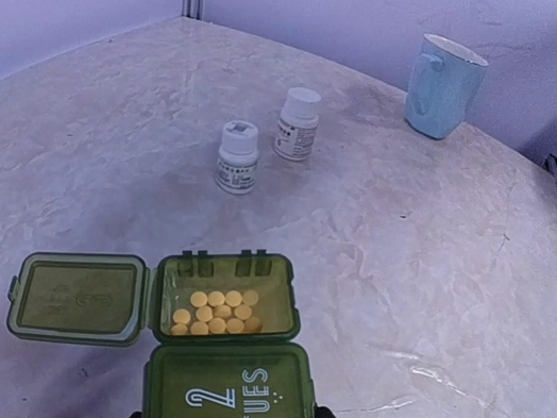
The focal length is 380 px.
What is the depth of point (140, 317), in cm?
10.1
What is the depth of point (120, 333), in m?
0.097
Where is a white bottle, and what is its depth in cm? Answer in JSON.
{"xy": [298, 126], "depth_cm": 29.7}
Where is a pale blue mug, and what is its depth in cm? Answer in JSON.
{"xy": [449, 72], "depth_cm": 32.1}
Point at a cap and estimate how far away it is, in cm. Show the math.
Position in the image: (240, 134)
Endpoints: (222, 137), (257, 137)
Size in the image = 257 - 222 = 35 px
Real size: about 2.5 cm
Distance = focal length * real size / size in the image = 380 * 2.5 / 35 = 27.1 cm
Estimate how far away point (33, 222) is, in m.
0.248
